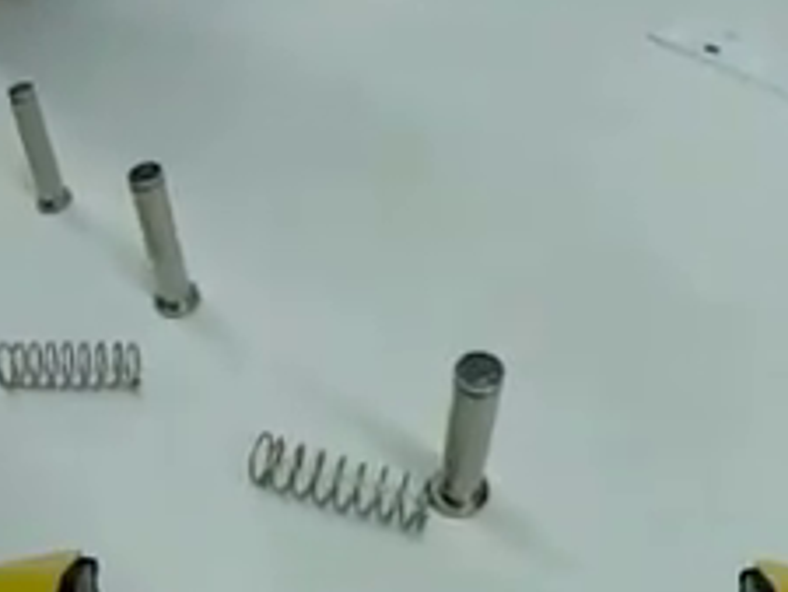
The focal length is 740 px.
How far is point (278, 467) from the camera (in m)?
0.213
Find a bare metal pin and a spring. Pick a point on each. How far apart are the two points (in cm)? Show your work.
Bare metal pin: at (50, 194), depth ≈ 29.5 cm
Spring: at (348, 485), depth ≈ 20.9 cm
Offset across the image ≈ 16.5 cm
Depth offset = 29.5 - 20.9 = 8.6 cm
Straight-line distance = √(offset across the image² + depth offset²) = √(16.5² + 8.6²) = 18.6 cm
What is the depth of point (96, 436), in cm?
21.7
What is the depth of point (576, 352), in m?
0.249
